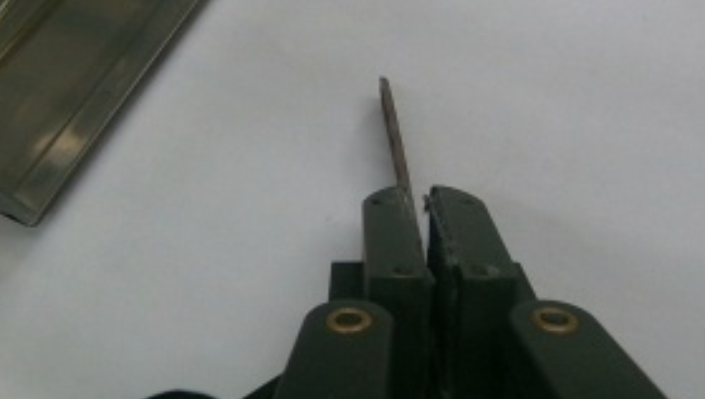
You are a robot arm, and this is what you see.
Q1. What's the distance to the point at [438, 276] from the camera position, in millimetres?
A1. ~86 millimetres

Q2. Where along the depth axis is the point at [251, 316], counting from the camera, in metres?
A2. ~0.110 metres

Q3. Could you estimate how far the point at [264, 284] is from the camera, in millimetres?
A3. ~113 millimetres

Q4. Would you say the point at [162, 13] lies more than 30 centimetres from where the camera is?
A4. no

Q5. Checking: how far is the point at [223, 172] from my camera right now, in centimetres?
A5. ~12.4 centimetres

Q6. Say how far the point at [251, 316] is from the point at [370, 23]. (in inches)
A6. ~3.1 inches

